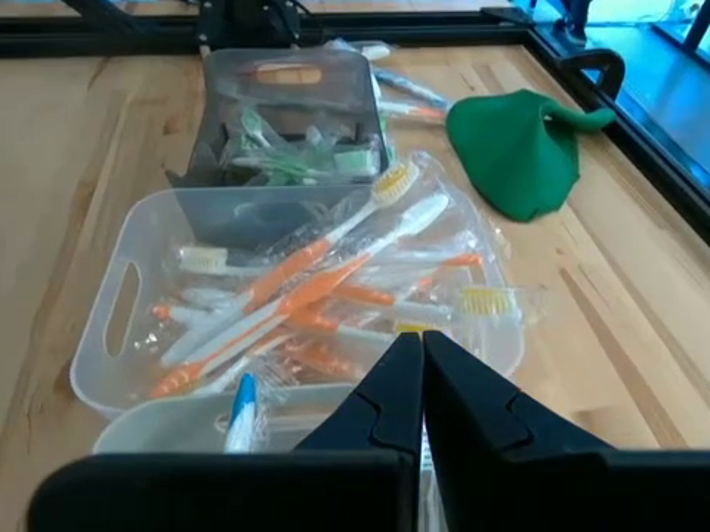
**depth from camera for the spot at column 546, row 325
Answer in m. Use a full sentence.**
Along the camera's viewing axis, the spot at column 546, row 325 is 0.319 m out.

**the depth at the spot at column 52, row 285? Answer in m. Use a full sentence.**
The distance between the lens and the spot at column 52, row 285 is 0.336 m.

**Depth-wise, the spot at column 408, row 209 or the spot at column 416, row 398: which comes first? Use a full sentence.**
Of the spot at column 408, row 209 and the spot at column 416, row 398, the one in front from the camera's view is the spot at column 416, row 398.

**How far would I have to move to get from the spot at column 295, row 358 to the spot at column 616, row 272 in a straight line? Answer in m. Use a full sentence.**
The Euclidean distance from the spot at column 295, row 358 to the spot at column 616, row 272 measures 0.256 m.

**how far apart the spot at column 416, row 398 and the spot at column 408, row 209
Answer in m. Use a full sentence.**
The distance from the spot at column 416, row 398 to the spot at column 408, row 209 is 0.200 m.

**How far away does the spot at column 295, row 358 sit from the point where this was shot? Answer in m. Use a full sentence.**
From the lens, the spot at column 295, row 358 is about 0.254 m away.

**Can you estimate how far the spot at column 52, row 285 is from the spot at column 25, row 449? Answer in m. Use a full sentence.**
The distance from the spot at column 25, row 449 to the spot at column 52, row 285 is 0.119 m.

